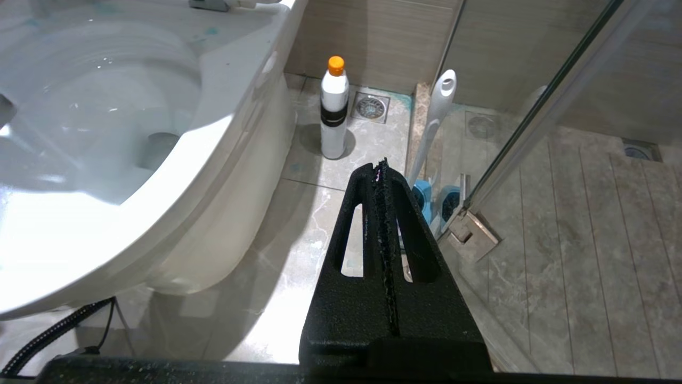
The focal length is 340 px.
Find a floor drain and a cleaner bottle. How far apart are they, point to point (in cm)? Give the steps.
Floor drain: pixel (370, 108), depth ≈ 94.6 cm
Cleaner bottle: pixel (334, 80), depth ≈ 67.5 cm
Offset across the image ≈ 9.5 cm
Depth offset = 94.6 - 67.5 = 27.1 cm
Straight-line distance = √(offset across the image² + depth offset²) = √(9.5² + 27.1²) = 28.7 cm
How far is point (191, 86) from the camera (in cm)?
55.3
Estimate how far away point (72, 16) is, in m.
0.51
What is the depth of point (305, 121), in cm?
92.2
